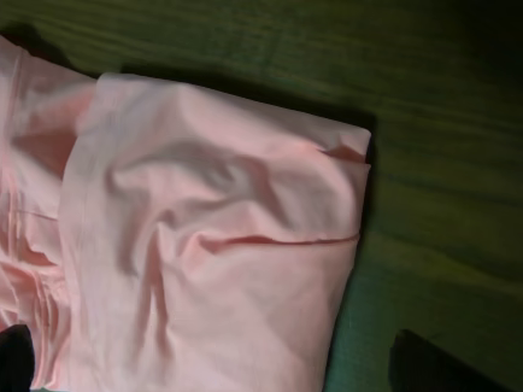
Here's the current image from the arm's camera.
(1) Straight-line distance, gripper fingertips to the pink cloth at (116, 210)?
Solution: 13.8 cm
